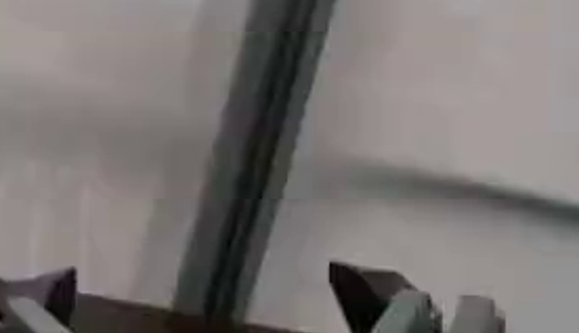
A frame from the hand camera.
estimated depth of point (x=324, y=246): 89.7 cm.
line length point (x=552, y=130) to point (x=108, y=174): 55.8 cm.
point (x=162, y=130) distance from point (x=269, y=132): 13.1 cm.
